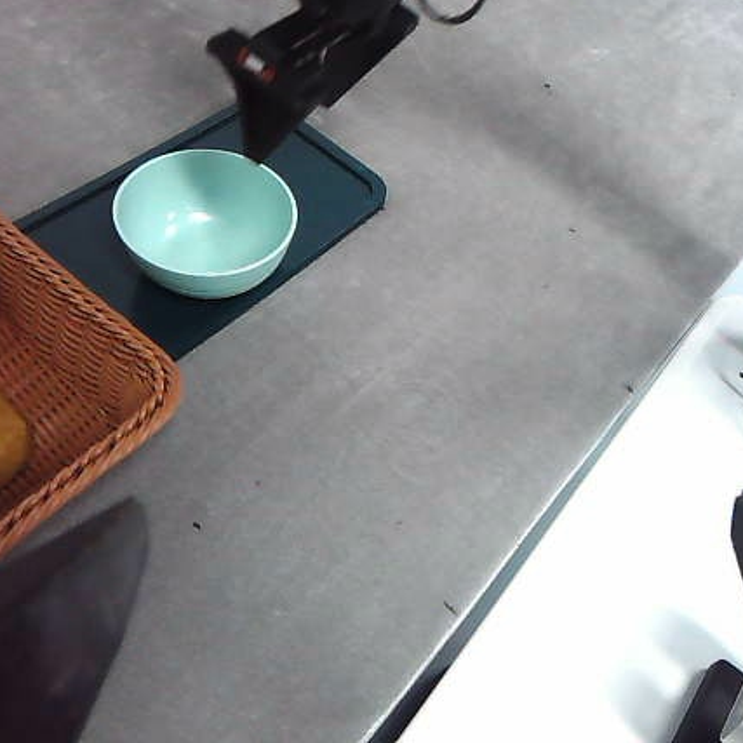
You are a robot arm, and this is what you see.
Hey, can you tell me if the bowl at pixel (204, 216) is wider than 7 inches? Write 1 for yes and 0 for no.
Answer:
0
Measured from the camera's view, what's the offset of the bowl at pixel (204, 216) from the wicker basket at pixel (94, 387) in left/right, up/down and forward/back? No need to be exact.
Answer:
1 inch right / 5 inches up / 4 inches forward
